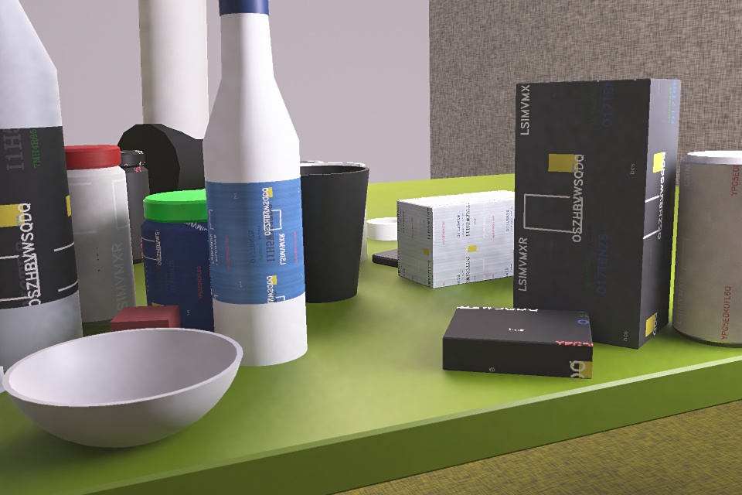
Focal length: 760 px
### Report the depth value at the box @ (456,238). Use a full sentence.
The camera is separated from the box @ (456,238) by 65.8 cm.

### is pixel (393,321) closer than 98 cm to the camera
yes

### How much farther from the camera is pixel (387,223) than pixel (502,208)? Use a full sentence.
Pixel (387,223) sits deeper in the scene than pixel (502,208), by 21.4 cm.

### What is the distance between pixel (502,208) and the box @ (456,238), measured point to point? Use a full sentence.
distance from pixel (502,208) to the box @ (456,238) is roughly 5.4 cm

### Work out how far the bowl @ (123,379) is from the camera's viewpoint. Use a full sentence.
In camera coordinates, the bowl @ (123,379) has a depth of 42.4 cm.

### From this vantage point, how far off is pixel (139,275)? Use a full sentence.
Relative to the camera, pixel (139,275) sits at a depth of 73.5 cm.

### 80 cm — is pixel (509,343) closer than that to the camera?
yes

